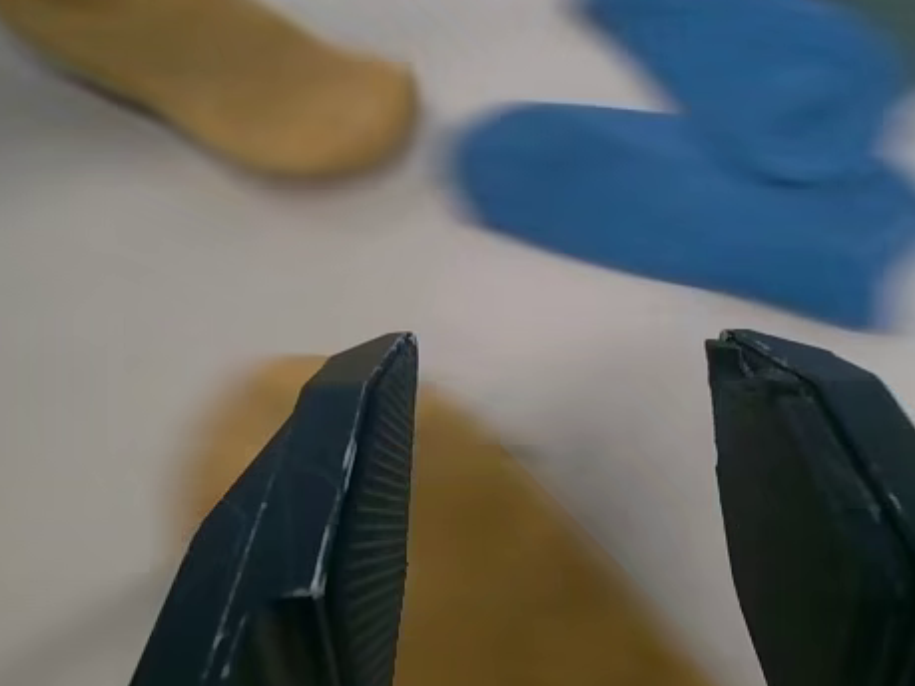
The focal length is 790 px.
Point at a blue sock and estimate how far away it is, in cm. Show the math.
Location: (605, 186)
Opposite edges: (462, 145), (899, 255)
Span in pixels = sqrt((899 - 462)^2 + (255 - 145)^2) = 451 px
Physical span ≈ 14.0 cm
Distance from the camera = focal length * physical span / span in pixels = 790 * 14.0 / 451 = 24.5 cm
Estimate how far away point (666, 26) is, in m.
0.309
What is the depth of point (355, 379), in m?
0.080
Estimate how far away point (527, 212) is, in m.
0.241
